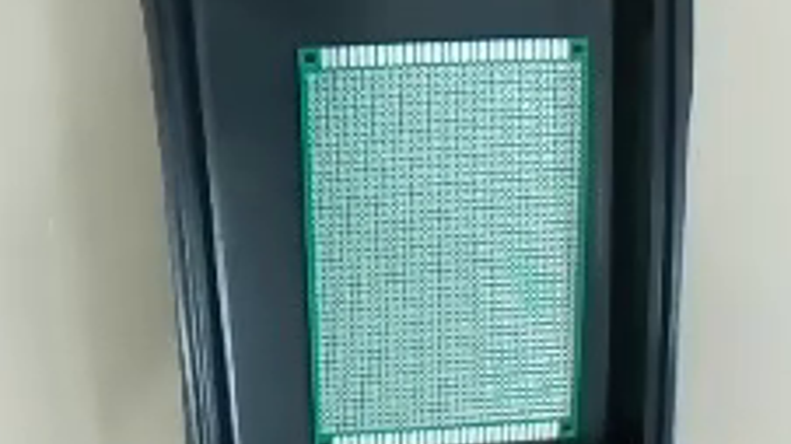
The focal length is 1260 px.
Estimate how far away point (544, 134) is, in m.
0.337
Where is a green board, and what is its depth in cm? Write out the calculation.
Position in the image: (446, 152)
Edges: (305, 251), (585, 240)
Apparent span = √((585 - 305)² + (251 - 240)²) = 280 px
True span ≈ 8.1 cm
Depth = focal length × true span / apparent span = 1260 × 8.1 / 280 = 36.5 cm
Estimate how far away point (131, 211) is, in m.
0.348
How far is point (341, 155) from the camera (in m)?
0.339
